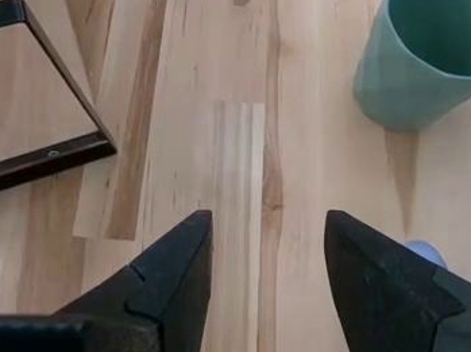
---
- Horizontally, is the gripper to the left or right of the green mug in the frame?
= left
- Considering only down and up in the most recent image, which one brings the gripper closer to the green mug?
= up
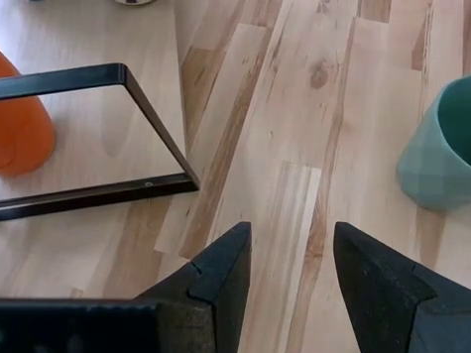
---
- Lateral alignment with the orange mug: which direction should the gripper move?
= left
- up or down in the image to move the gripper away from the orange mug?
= down
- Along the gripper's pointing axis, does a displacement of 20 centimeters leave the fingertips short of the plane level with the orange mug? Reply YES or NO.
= NO
